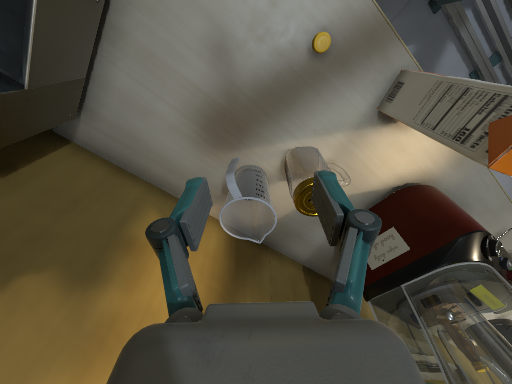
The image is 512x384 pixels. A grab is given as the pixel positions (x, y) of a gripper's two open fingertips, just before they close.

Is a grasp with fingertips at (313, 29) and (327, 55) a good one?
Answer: Yes

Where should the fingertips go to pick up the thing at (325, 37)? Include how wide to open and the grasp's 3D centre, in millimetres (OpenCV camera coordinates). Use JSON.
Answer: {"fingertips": [[318, 61], [323, 22]], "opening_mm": 48, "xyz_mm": [100, -229, 310]}

